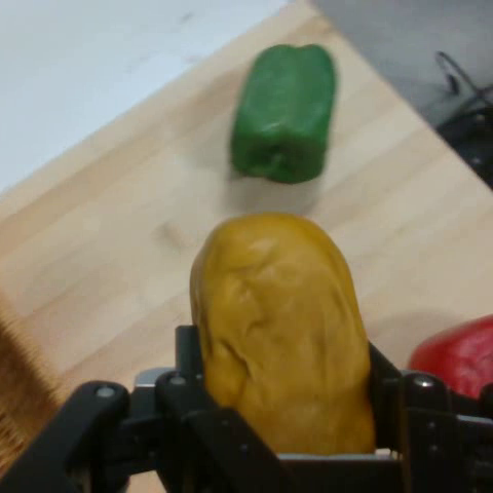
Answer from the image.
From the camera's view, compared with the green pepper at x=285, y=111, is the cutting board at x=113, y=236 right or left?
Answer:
left
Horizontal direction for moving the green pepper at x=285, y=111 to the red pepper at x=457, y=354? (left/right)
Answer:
right
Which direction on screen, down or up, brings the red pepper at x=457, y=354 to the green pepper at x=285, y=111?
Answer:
up
